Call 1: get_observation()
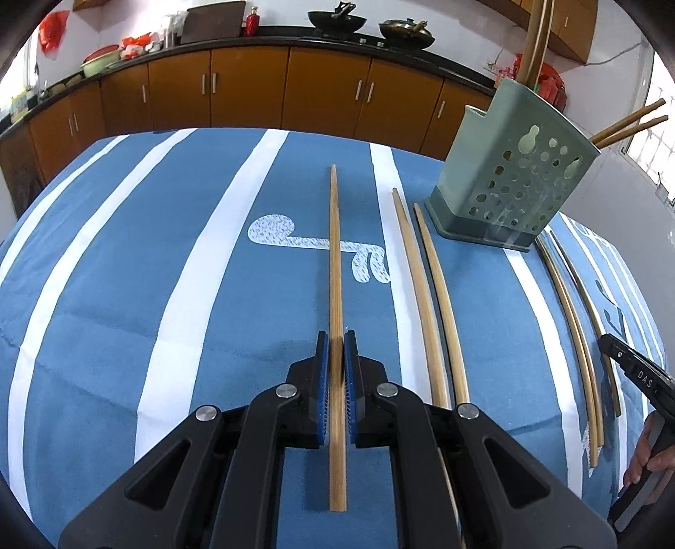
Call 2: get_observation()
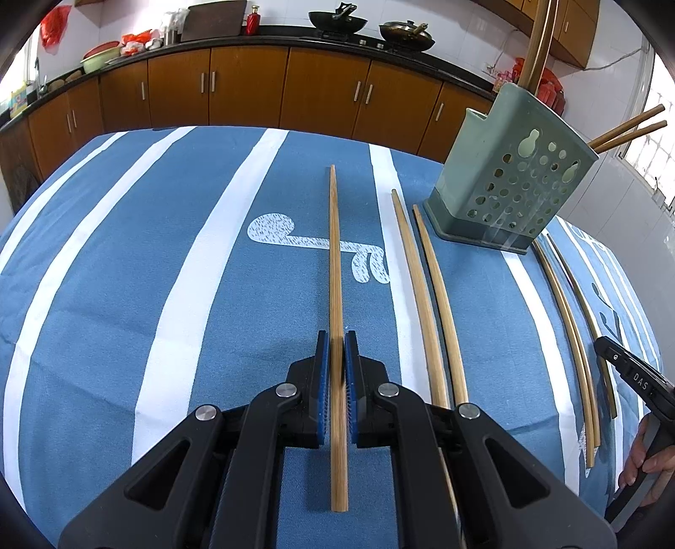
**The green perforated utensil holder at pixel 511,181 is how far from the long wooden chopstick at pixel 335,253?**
Approx. 15.2 cm.

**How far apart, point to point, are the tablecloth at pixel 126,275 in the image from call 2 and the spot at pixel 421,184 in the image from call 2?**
Approx. 28.6 cm.

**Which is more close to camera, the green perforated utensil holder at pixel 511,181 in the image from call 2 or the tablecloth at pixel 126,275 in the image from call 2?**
The tablecloth.

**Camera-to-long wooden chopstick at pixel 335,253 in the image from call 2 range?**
Approx. 16.6 cm.

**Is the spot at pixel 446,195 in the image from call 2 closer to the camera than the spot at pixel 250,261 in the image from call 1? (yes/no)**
No.

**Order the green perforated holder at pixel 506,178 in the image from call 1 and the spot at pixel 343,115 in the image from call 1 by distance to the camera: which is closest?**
The green perforated holder at pixel 506,178 in the image from call 1.

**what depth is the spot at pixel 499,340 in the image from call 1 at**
Approx. 15.0 cm.

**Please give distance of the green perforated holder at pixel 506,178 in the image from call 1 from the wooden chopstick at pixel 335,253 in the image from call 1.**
Approx. 14.6 cm.

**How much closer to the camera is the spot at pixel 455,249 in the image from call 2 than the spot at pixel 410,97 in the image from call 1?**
83.5 cm.

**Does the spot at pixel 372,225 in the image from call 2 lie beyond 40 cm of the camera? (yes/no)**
No.

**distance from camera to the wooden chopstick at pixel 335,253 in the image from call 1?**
Approx. 16.6 cm.

